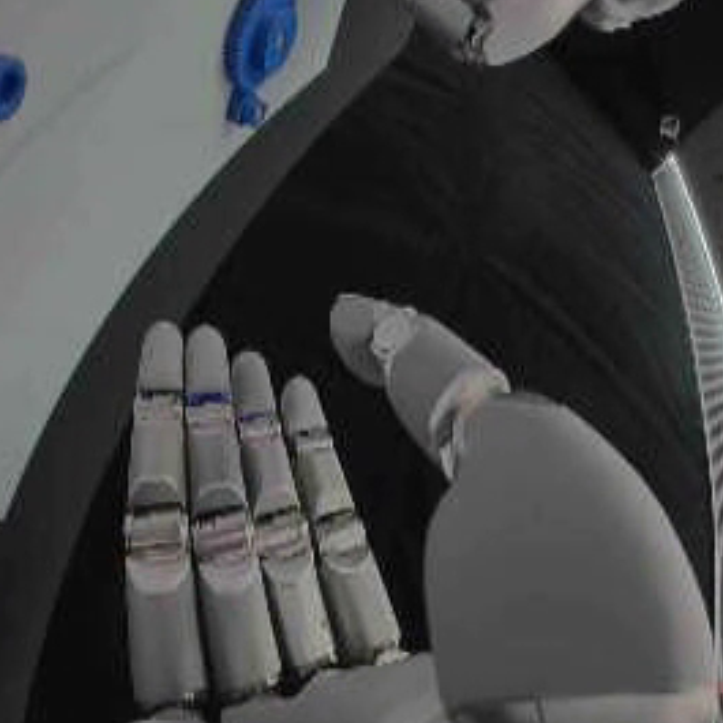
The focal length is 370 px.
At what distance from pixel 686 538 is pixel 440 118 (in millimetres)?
1467

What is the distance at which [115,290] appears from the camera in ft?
0.618

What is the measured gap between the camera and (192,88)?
175mm

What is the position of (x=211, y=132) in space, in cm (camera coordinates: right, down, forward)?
(-9.7, -12.0, 21.6)

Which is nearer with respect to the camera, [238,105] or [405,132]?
[238,105]

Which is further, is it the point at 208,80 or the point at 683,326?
the point at 683,326

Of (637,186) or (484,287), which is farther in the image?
(637,186)

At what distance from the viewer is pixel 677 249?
175.5 cm

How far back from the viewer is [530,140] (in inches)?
54.41

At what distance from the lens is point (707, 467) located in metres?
1.113

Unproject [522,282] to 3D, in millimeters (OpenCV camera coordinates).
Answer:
(453, -193, 988)

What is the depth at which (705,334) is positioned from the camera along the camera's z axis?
1417mm

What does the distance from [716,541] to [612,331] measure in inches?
33.56

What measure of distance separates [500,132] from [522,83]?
62.8 cm

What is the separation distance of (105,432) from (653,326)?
5.807 feet

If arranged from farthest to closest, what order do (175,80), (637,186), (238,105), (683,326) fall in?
(637,186) > (683,326) > (238,105) > (175,80)

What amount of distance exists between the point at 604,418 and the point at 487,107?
107.9cm

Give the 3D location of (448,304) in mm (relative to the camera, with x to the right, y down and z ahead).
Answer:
(204, -112, 857)

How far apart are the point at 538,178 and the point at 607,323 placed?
20.40 inches

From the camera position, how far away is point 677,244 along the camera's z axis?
1767mm

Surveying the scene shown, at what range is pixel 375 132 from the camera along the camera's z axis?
40.20 inches

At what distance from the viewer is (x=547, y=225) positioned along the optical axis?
45.79 inches

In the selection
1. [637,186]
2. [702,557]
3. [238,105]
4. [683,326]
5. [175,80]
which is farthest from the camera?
[637,186]
